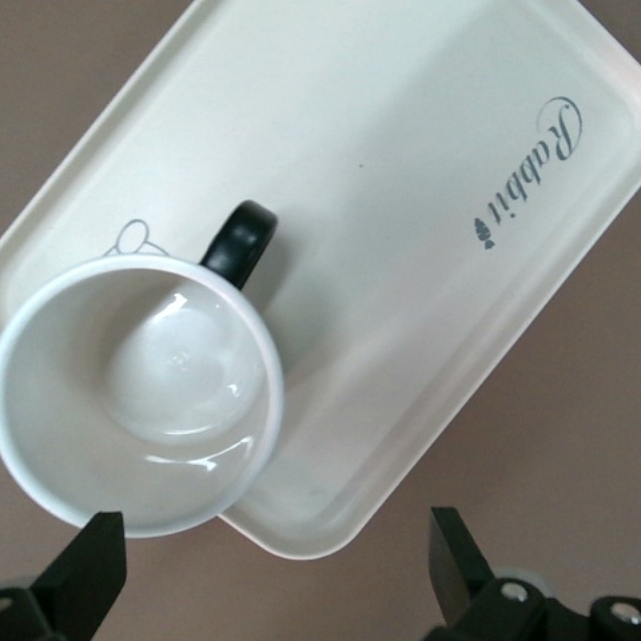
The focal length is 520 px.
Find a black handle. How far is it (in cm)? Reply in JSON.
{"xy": [235, 250], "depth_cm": 18.5}
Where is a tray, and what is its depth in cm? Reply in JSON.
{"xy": [444, 150], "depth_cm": 26.2}
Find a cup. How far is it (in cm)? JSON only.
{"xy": [135, 394], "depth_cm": 25.4}
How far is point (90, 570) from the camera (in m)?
0.127
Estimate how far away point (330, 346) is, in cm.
26.4
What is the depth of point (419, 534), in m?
0.277
